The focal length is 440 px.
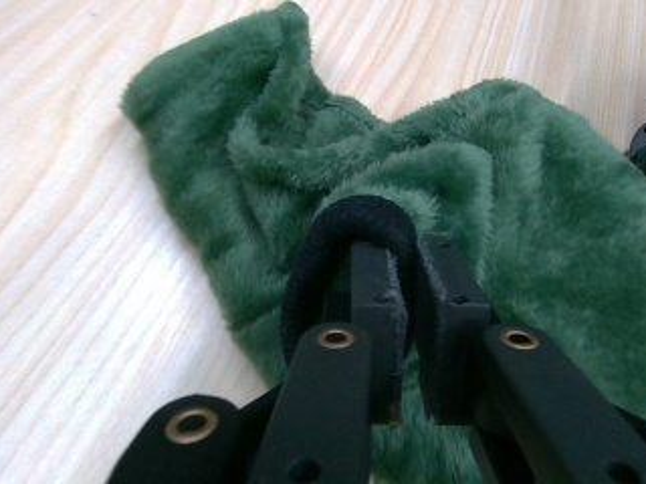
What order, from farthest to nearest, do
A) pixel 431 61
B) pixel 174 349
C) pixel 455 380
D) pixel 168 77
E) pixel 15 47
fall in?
pixel 431 61 → pixel 15 47 → pixel 168 77 → pixel 174 349 → pixel 455 380

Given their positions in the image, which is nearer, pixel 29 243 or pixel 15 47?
pixel 29 243

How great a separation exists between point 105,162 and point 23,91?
4.6cm

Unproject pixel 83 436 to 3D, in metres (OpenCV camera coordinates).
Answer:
(-0.068, 0.056, 0.131)

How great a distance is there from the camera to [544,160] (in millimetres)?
134

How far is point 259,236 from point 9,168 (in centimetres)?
9.3

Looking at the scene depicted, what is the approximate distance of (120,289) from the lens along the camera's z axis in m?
0.150

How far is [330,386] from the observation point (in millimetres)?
60

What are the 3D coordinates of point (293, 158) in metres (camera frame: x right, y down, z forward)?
(-0.010, -0.028, 0.150)

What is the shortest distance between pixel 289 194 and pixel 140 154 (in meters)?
0.065

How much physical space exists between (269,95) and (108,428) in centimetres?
12.0

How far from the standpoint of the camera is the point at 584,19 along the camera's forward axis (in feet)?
0.821

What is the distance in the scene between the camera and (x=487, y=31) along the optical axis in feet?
0.768

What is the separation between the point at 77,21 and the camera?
198mm

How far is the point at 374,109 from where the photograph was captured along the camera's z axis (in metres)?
0.199

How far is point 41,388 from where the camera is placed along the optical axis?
13.5cm

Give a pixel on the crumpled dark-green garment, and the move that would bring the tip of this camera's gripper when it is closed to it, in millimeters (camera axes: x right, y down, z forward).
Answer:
[540, 190], offset (48, -24, 19)

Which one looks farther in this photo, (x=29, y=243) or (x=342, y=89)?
(x=342, y=89)
